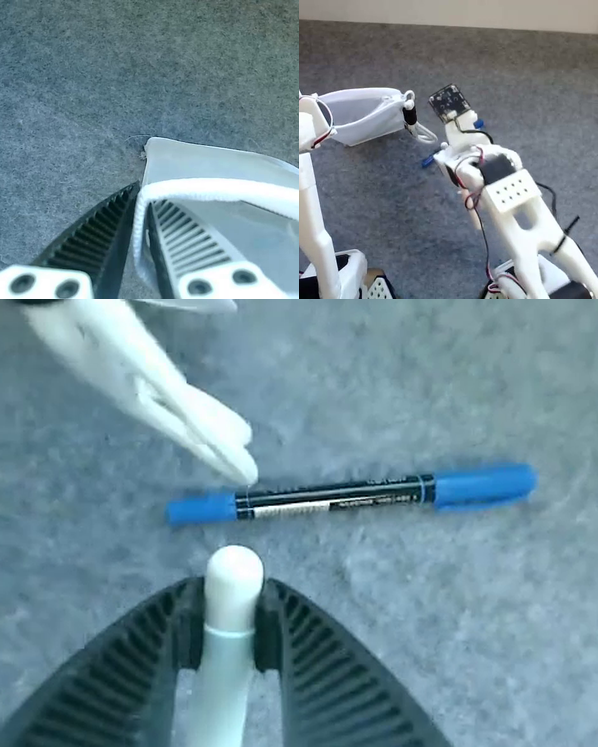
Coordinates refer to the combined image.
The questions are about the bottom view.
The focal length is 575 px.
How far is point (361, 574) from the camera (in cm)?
22.1
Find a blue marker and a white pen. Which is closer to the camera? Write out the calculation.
Blue marker: pixel (351, 495), depth ≈ 21.8 cm
White pen: pixel (233, 574), depth ≈ 12.3 cm
Compare the depths: 12.3 < 21.8
Closer: white pen
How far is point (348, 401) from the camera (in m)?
0.234
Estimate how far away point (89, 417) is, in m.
0.224
